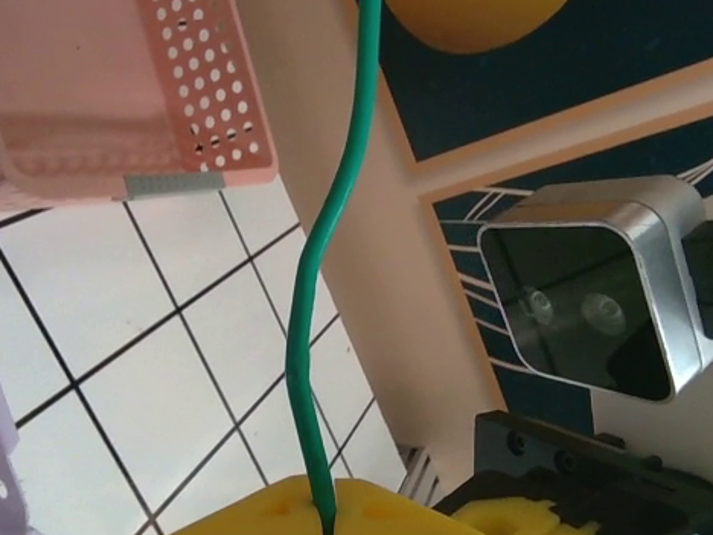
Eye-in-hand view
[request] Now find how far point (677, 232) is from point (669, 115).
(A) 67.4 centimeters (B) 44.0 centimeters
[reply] B
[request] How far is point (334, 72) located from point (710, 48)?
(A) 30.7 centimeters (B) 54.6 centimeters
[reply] A
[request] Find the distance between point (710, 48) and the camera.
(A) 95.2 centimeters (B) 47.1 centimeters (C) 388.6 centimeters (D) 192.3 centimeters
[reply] B
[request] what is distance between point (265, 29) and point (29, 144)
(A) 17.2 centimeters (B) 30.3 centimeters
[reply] B
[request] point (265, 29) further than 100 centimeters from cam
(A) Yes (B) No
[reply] B
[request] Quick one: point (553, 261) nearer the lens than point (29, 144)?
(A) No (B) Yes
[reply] B
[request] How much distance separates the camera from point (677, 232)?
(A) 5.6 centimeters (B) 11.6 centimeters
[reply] B
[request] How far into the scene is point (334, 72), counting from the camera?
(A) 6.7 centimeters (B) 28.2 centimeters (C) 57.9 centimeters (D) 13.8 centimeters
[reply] C
